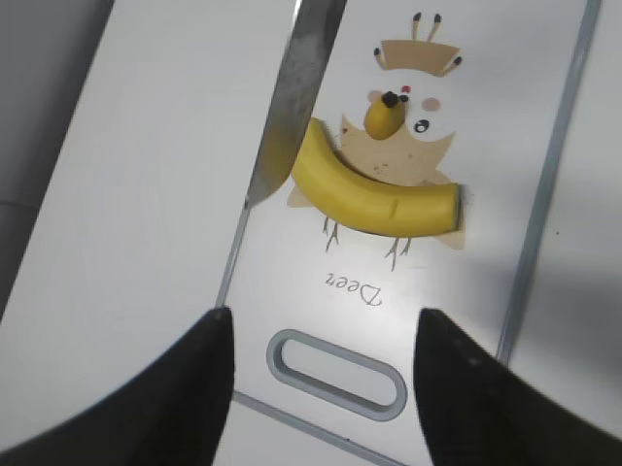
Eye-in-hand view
Prompt: What is the direct line distance between pixel <326, 111> and pixel <56, 232>? In centimeters, please.
Response: 28.8

Prompt: Depth difference? pixel <64, 52> vs. pixel <552, 103>. In centimeters, please.
Response: 17.2

Prompt: Pixel <35, 132> from pixel <64, 52>, distance? In centimeters, please.
Response: 8.7

Prompt: Is the camera closer to pixel <349, 30> than to pixel <35, 132>?
Response: yes

Prompt: Are the camera and pixel <326, 111> separated by more than 70 cm?
Response: no

Prompt: Work out whether pixel <346, 26> or pixel <56, 232> is the more distant one.
Response: pixel <56, 232>

